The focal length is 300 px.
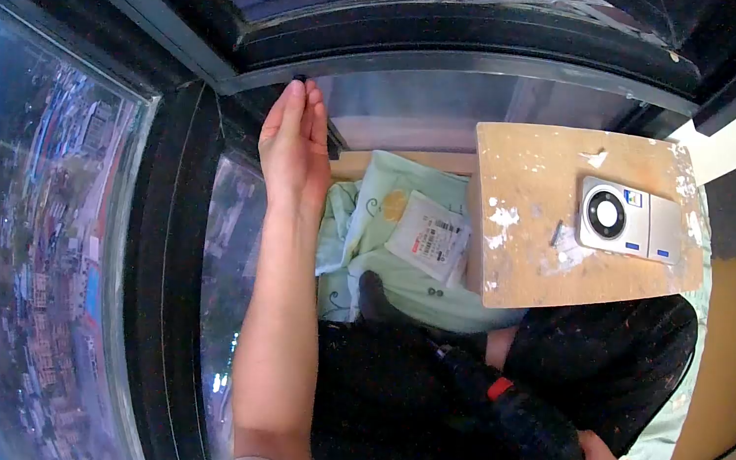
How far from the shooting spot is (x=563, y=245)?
263mm

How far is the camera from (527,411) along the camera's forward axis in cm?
39.8

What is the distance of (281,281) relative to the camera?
282mm

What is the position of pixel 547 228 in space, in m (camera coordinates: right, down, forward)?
(0.183, -0.002, 0.271)

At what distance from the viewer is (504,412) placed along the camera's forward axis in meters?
0.414

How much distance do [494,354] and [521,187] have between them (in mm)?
274

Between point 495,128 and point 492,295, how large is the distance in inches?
7.02

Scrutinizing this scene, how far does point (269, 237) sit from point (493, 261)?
0.222 meters

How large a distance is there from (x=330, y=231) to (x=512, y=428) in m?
0.506

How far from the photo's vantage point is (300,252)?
0.292m

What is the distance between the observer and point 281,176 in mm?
284

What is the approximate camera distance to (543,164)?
27.9 cm

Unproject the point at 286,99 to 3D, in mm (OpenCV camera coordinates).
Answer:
(-83, -131, 279)

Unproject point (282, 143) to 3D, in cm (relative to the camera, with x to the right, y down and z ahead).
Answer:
(-8.5, -8.4, 28.2)

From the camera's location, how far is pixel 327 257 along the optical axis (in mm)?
540

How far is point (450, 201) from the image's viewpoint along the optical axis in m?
0.547

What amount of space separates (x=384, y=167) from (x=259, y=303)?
1.027 ft
